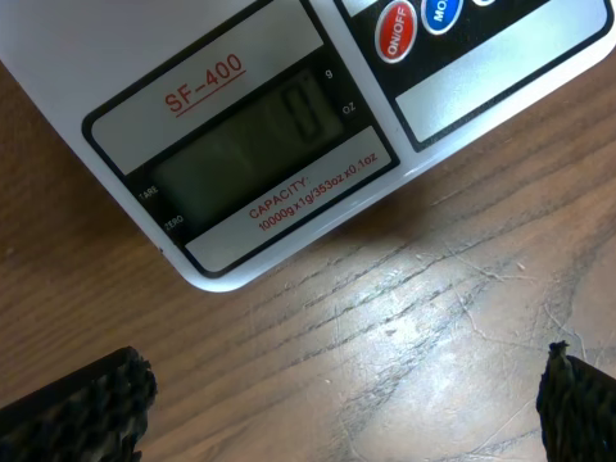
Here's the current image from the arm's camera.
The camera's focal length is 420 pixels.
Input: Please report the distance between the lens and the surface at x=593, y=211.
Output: I'd say 0.14 metres.
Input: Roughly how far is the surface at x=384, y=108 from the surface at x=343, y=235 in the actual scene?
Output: My estimate is 0.05 metres.
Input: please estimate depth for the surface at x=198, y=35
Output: I'd estimate 0.11 metres.
